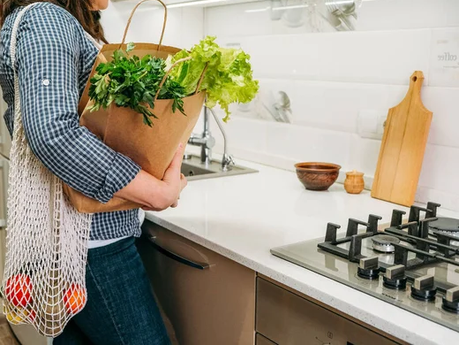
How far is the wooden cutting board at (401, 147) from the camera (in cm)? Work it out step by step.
Opposite edges: (419, 70), (391, 202)
Actual size ~ 39.4 cm
Size in pixels = sqrt((419 - 391)**2 + (202 - 70)**2) = 135 px
Focal length ~ 590 px
Distance = focal length * actual size / size in pixels = 590 * 39.4 / 135 = 172.2 cm
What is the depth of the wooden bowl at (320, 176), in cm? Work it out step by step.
Opposite edges: (294, 166), (340, 168)
Actual size ~ 14.6 cm
Size in pixels = sqrt((340 - 294)**2 + (168 - 166)**2) = 46 px
Distance = focal length * actual size / size in pixels = 590 * 14.6 / 46 = 187.3 cm
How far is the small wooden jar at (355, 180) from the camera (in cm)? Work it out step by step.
Opposite edges: (354, 170), (354, 194)
Actual size ~ 7.4 cm
Size in pixels = 194 - 170 = 24 px
Distance = focal length * actual size / size in pixels = 590 * 7.4 / 24 = 181.9 cm
